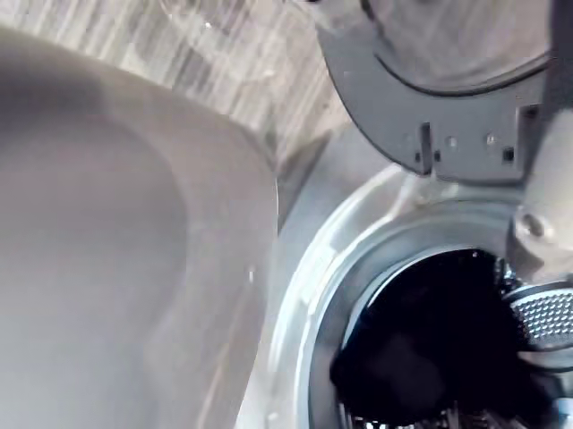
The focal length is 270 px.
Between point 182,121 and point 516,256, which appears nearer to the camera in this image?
point 516,256

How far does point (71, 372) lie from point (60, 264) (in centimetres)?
4.0

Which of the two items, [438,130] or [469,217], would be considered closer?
[438,130]

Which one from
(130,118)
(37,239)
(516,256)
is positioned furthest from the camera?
(130,118)

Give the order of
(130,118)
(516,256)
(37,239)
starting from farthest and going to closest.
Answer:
(130,118)
(37,239)
(516,256)

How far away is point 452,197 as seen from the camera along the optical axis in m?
0.117

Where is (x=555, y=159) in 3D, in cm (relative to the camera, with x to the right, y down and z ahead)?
(6.3, -1.5, 6.5)

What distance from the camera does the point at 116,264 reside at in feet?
0.392

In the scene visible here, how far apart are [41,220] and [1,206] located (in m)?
0.012

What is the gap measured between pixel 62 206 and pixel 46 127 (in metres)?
0.034

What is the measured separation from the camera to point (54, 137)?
11.0 centimetres

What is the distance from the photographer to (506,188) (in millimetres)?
77

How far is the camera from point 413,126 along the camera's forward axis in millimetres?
82

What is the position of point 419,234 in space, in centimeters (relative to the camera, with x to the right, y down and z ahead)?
(5.9, 0.5, 12.7)

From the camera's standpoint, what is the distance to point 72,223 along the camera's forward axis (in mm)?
107

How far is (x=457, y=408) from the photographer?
0.126 m

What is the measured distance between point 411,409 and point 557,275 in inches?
4.56

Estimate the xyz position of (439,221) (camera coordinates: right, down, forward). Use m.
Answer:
(0.064, -0.001, 0.120)

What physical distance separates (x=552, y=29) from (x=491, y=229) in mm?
67

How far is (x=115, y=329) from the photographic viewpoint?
0.117 m

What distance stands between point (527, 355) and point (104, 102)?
0.226 metres

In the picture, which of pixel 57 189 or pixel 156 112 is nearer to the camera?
pixel 57 189

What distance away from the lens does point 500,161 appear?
0.070 meters
